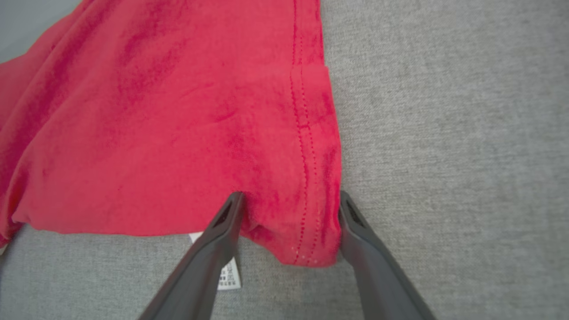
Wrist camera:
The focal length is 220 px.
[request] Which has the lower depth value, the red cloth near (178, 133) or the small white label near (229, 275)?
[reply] The small white label
